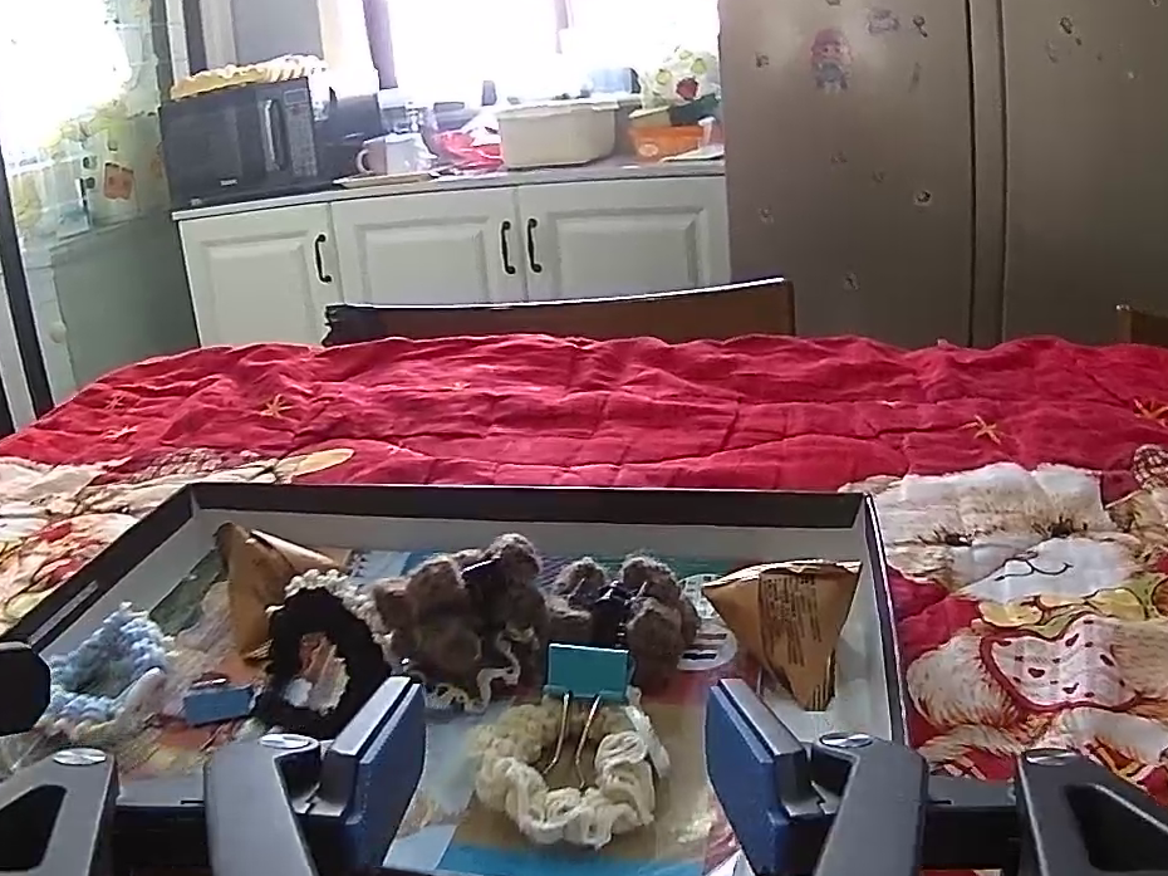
Measured across, the cream scrunchie comes to 0.055 meters.
Measured point to point, the tray at column 525, row 504 and the cream scrunchie at column 563, row 806 are 0.178 meters apart.
The z-distance from the camera to the cream scrunchie is 0.243 meters.
